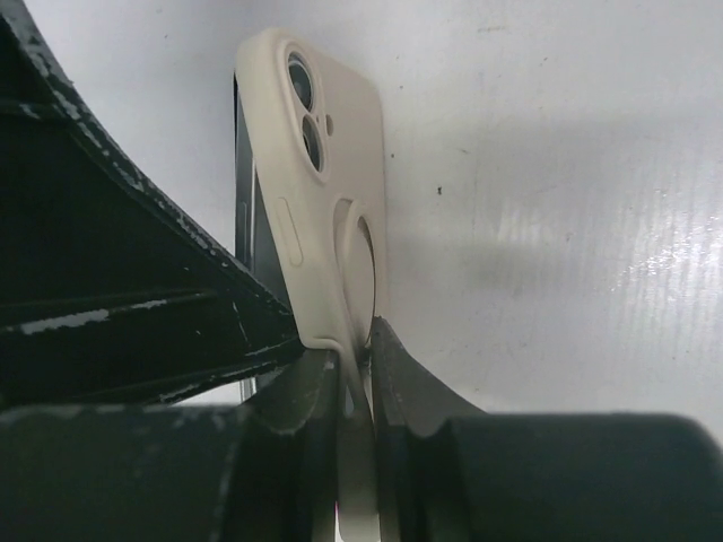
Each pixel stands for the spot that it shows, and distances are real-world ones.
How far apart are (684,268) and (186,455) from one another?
0.535ft

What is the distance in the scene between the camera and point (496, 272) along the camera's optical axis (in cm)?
16.6

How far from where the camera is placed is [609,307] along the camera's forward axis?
0.152m

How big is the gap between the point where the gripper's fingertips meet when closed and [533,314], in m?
0.066

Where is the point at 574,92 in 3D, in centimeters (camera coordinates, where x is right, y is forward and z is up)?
(7.3, 15.0, 6.1)

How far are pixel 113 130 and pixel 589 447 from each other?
0.270 meters

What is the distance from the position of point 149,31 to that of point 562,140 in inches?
8.07

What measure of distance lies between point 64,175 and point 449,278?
13.0cm

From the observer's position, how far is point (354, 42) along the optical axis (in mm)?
180

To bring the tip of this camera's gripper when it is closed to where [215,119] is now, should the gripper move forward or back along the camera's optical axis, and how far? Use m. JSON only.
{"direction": "forward", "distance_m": 0.061}

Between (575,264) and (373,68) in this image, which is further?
(373,68)

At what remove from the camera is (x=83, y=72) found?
24.1 centimetres

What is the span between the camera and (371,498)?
12.7 cm

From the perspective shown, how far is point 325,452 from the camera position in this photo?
0.265ft

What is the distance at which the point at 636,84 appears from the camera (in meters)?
0.143

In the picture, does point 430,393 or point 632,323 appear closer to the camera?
point 430,393

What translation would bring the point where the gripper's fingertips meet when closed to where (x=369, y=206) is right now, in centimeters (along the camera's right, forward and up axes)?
(0.4, 1.4, 4.1)

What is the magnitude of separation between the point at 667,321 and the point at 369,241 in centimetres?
10.5

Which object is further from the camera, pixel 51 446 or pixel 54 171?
pixel 54 171

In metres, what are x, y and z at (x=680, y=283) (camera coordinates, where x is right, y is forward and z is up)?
(0.105, 0.143, -0.005)

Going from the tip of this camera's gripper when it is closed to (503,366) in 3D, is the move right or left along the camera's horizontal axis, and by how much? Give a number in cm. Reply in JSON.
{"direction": "right", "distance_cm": 5.5}

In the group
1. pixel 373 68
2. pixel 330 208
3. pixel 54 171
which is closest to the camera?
pixel 54 171

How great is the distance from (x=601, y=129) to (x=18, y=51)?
159 mm

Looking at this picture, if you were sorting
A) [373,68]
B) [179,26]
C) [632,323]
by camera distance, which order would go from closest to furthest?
1. [632,323]
2. [373,68]
3. [179,26]

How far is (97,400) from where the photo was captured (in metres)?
0.087

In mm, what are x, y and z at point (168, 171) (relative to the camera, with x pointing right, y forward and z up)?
(-100, 224, 50)

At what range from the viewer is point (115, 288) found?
0.092 meters
